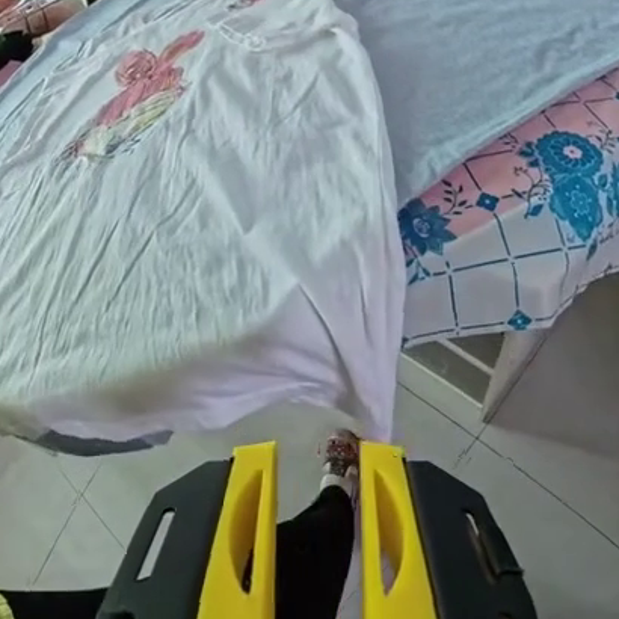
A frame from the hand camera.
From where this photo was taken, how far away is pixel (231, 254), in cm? 32.8 centimeters
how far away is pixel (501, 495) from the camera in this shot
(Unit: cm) 94.4 centimeters
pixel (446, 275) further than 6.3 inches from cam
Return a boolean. true
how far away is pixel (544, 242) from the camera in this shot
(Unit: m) 0.282 meters
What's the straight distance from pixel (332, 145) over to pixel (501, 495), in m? 0.966 meters
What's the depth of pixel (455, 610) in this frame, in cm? 5.7 centimeters
